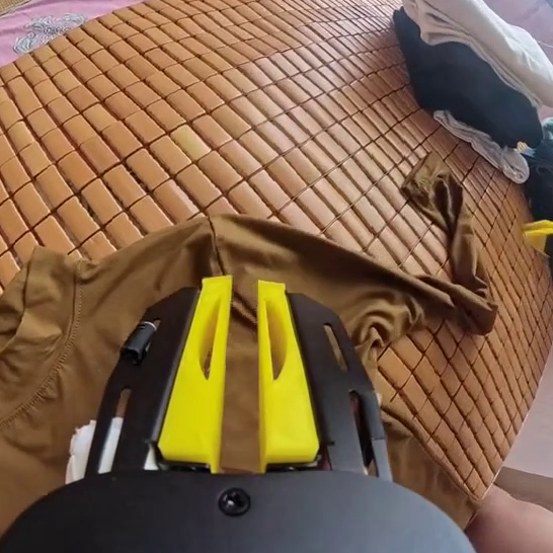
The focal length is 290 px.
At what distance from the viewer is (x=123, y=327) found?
0.20 m

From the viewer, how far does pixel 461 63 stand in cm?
31.7

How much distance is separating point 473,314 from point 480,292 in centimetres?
3.5

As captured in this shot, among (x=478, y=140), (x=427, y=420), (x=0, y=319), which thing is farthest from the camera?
(x=478, y=140)

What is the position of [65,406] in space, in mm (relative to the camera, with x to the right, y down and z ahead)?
(-171, 108, 178)

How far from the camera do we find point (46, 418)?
170 millimetres

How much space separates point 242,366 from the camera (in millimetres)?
232

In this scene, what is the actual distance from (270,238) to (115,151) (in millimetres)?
171

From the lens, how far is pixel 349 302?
266mm

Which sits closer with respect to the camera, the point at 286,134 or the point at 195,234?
the point at 195,234

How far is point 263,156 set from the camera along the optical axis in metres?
0.28

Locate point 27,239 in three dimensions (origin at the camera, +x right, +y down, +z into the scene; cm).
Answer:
(-21.7, -3.3, 18.8)

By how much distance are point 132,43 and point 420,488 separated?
64.8 cm

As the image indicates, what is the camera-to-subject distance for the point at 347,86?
0.34 meters

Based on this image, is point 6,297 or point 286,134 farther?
point 286,134

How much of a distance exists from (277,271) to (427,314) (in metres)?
0.18

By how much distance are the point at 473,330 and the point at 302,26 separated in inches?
20.13

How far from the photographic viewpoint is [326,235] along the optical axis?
0.28 m

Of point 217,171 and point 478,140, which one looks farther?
point 478,140

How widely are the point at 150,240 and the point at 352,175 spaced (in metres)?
0.23

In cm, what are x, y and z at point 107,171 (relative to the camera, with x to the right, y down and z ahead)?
(-15.5, -9.8, 22.4)

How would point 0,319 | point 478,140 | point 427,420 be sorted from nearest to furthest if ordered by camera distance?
point 0,319, point 427,420, point 478,140

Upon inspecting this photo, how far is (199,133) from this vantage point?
10.29 inches
